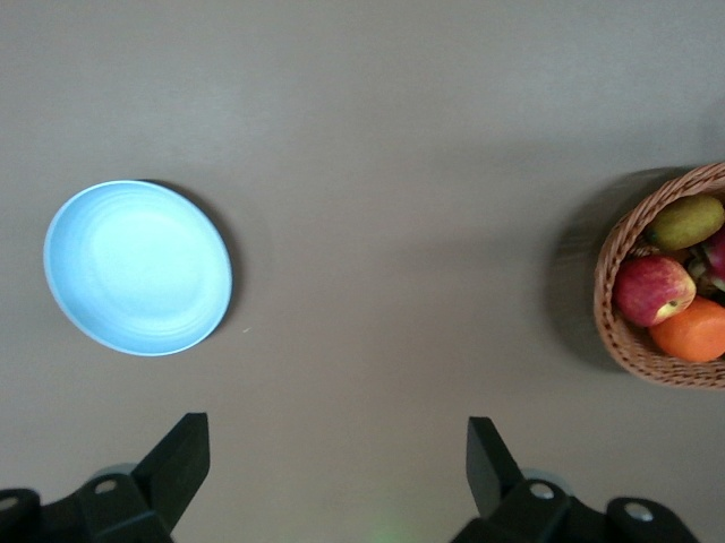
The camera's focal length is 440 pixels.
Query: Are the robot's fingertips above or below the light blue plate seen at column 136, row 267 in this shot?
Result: below
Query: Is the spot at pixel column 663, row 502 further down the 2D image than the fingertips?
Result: yes
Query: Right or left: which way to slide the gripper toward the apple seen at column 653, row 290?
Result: right
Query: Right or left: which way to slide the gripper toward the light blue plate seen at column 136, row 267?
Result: left
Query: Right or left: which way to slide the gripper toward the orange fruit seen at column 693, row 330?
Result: right
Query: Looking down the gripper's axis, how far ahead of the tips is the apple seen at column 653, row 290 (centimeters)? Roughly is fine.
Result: 26 cm
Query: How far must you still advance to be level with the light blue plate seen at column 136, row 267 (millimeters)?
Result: 332 mm
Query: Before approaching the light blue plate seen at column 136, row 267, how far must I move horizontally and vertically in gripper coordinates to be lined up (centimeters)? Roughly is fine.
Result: left: 25 cm, up: 4 cm
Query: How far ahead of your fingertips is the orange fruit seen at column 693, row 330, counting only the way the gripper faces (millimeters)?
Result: 282 mm
